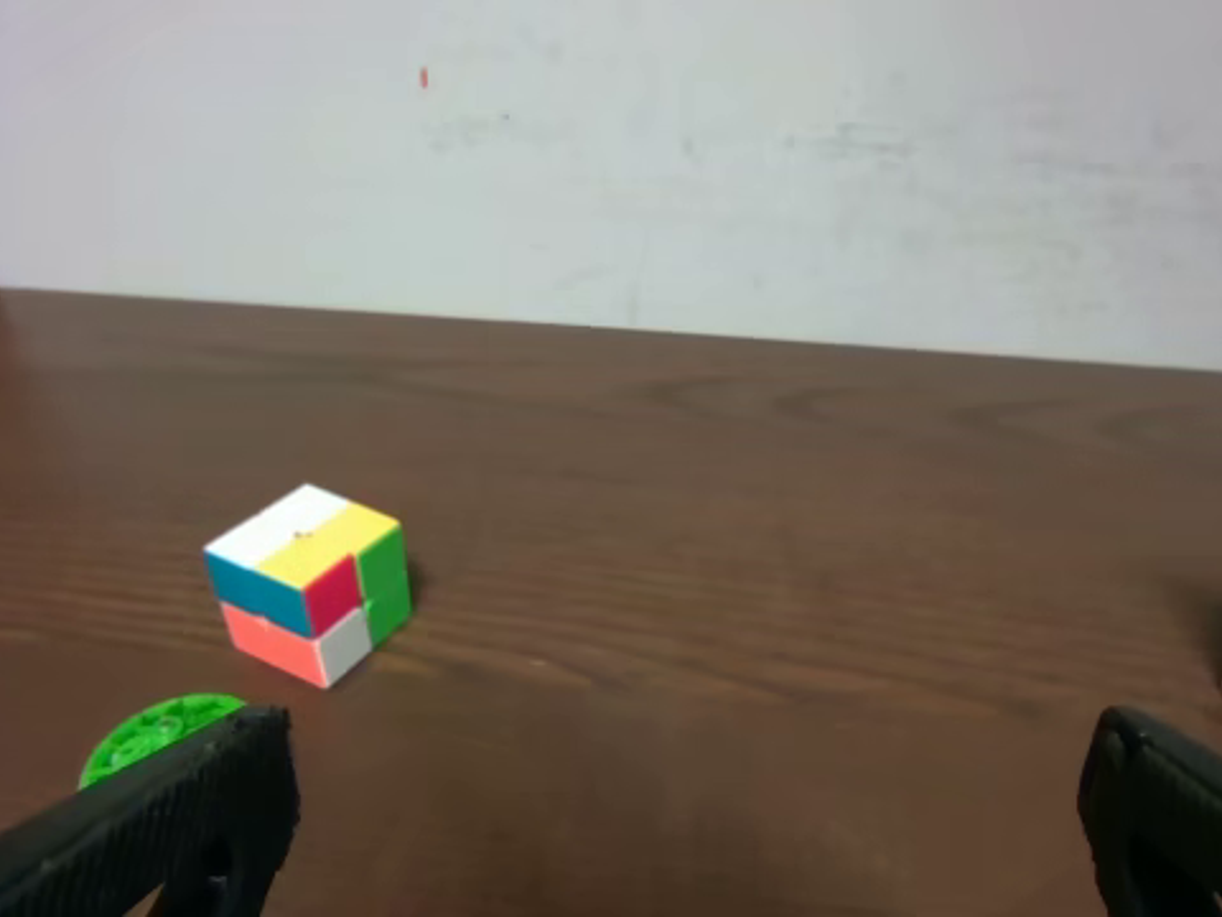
A grasp on the colourful cube requires a jaw opening of about 3.0 inches.
Along the camera's viewing axis, the colourful cube is 11.5 inches out.
